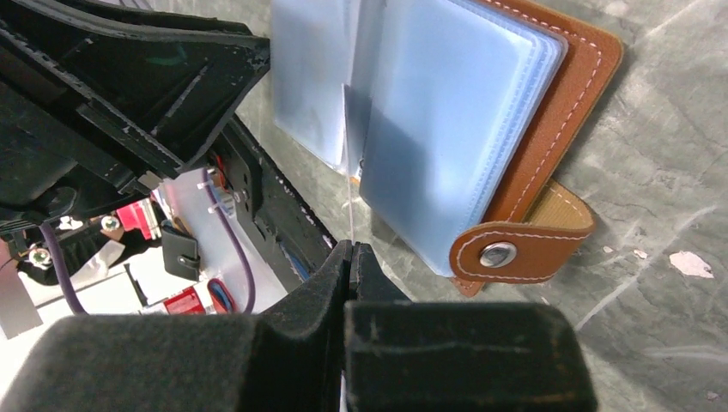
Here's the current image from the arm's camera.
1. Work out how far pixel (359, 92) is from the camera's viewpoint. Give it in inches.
6 in
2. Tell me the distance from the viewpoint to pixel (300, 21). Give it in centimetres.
16 cm
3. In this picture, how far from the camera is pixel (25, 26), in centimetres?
13 cm
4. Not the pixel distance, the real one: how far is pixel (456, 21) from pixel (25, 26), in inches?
6 in
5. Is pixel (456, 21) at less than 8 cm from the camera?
no
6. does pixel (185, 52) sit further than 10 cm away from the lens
yes
